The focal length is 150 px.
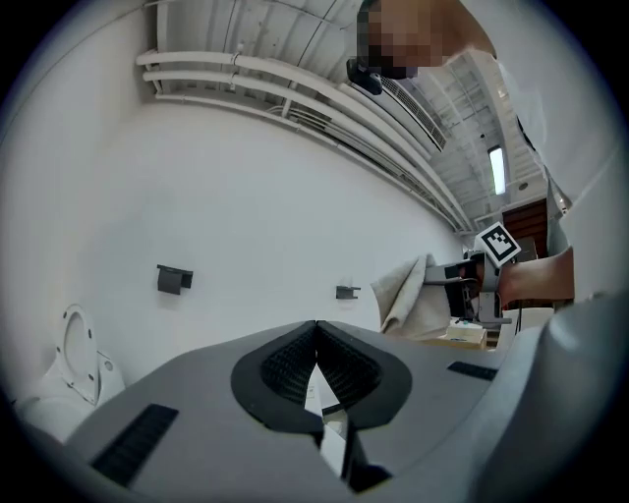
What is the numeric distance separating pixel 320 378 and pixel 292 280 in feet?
2.81

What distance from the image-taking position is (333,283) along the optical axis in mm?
1232

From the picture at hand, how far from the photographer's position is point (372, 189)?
1819mm

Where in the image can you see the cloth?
(413, 296)

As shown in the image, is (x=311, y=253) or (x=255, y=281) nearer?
(x=255, y=281)

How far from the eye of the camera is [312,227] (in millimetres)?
1258

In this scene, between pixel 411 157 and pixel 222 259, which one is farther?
pixel 411 157

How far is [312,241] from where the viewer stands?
1.23 meters

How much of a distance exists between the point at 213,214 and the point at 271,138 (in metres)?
1.02

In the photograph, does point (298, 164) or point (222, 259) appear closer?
point (222, 259)

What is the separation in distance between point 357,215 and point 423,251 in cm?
153.0

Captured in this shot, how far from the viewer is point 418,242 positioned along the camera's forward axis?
2117mm

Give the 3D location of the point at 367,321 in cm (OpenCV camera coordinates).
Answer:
(50.9, 69.2, 130.9)

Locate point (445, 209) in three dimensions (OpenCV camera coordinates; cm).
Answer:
(303.5, -94.5, 270.2)

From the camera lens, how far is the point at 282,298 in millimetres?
1016

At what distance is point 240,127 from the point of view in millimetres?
1147

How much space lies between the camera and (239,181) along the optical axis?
1051mm

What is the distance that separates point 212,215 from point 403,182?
8.816 feet
